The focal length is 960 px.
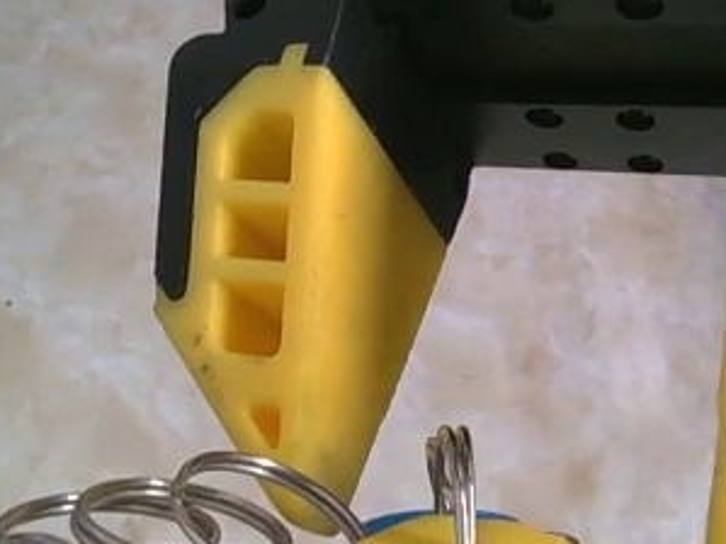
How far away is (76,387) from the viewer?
47.2 centimetres

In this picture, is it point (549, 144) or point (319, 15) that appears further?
point (549, 144)

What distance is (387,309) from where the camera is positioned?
15.4 cm

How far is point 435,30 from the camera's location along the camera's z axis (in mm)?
154

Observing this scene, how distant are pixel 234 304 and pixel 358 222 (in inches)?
0.84

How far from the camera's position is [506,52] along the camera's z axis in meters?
0.15

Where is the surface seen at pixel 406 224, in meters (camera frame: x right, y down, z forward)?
(0.008, -0.008, 0.159)

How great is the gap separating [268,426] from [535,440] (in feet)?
1.21

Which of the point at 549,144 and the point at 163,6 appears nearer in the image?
the point at 549,144

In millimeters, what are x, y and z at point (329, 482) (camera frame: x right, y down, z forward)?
(-4, 30, 138)

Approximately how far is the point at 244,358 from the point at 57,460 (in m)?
0.34

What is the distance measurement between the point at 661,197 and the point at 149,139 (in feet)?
1.05

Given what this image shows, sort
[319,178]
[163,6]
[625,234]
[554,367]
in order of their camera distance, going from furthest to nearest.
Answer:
[163,6]
[625,234]
[554,367]
[319,178]

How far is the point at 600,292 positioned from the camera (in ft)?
1.79

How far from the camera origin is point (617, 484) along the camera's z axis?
475mm

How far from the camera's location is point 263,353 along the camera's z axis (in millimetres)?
142

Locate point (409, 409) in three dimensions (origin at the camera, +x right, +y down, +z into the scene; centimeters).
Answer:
(2.4, 6.8, 48.5)

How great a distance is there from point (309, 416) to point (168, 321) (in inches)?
0.99

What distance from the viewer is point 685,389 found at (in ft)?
1.69

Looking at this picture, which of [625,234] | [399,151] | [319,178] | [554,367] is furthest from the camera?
[625,234]

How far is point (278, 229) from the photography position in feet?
0.45

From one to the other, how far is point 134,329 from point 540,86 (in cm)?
36.9

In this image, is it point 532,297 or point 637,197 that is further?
point 637,197
